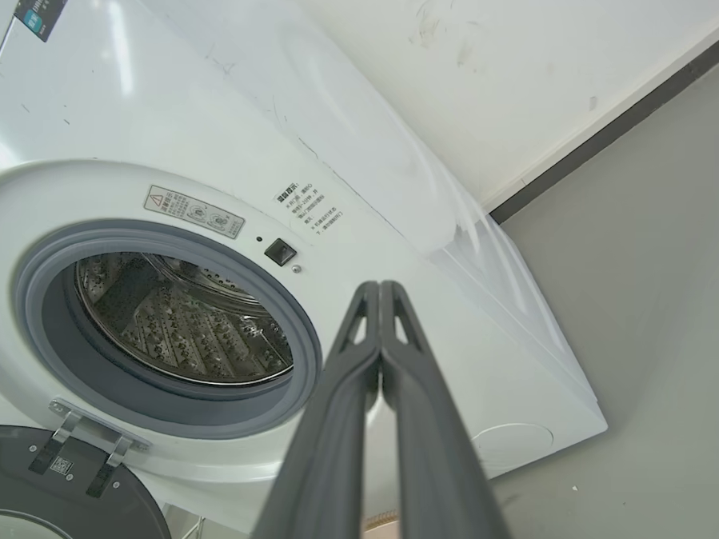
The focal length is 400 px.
Is it the point at <328, 48> or the point at <22, 449> that's farther from the camera?
A) the point at <328, 48>
B) the point at <22, 449>

A) the point at <328, 48>

Say which is more distant from the camera: the point at <522, 423> or the point at <258, 365>.
A) the point at <522, 423>
B) the point at <258, 365>

B) the point at <258, 365>

Is the gap between the camera and the point at <404, 152> smaller than 1 meter?
A) No
B) Yes

B) Yes

What's the distance from my viewpoint to the point at <8, 391>?
A) 0.317 meters
B) 0.501 meters

B) 0.501 meters

So how far away from us is the point at <483, 270> in this picture?
A) 2.078 meters
B) 0.493 meters
C) 1.012 meters

B) 0.493 meters

